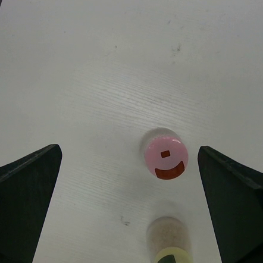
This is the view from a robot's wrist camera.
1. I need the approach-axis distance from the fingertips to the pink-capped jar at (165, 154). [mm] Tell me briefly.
48mm ahead.
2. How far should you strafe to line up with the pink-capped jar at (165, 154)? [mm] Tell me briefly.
34mm to the right.
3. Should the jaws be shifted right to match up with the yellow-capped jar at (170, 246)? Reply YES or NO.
YES
